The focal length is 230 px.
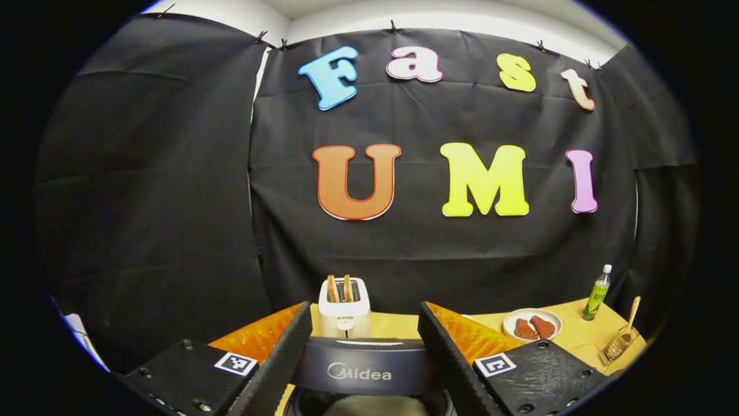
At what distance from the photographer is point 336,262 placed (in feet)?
2.504

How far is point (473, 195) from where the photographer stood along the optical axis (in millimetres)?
708

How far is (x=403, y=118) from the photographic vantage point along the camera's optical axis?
2.430ft

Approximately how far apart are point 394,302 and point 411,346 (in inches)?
27.42

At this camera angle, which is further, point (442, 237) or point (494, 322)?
point (442, 237)

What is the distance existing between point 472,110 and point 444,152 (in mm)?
230

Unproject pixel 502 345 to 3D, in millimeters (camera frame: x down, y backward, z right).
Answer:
(76, -75, 65)

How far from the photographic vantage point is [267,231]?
0.817 meters

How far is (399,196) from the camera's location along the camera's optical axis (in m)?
0.737

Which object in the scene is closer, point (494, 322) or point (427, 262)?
point (494, 322)

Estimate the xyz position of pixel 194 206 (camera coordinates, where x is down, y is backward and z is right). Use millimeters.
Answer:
(-12, -587, -584)

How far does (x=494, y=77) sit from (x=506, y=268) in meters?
0.852

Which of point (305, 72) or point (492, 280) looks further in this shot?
point (305, 72)

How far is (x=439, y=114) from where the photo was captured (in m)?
0.722

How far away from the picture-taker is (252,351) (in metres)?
0.075

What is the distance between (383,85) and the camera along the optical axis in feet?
2.450

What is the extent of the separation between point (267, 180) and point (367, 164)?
1.270 feet
